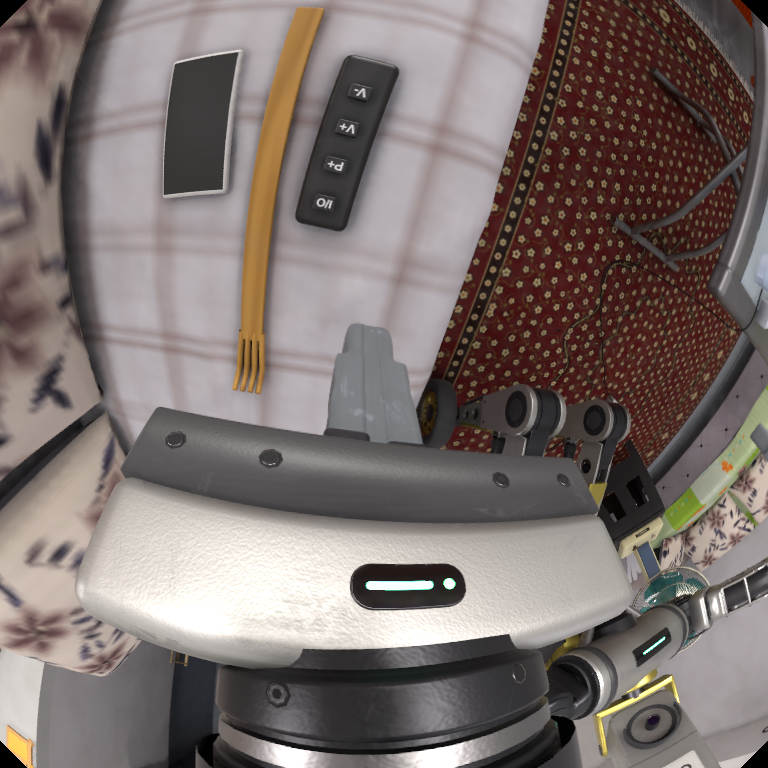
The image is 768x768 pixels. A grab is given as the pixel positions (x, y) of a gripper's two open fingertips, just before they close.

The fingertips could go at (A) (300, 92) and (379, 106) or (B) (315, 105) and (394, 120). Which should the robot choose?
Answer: B

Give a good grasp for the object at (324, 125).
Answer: [[306, 133], [383, 151]]

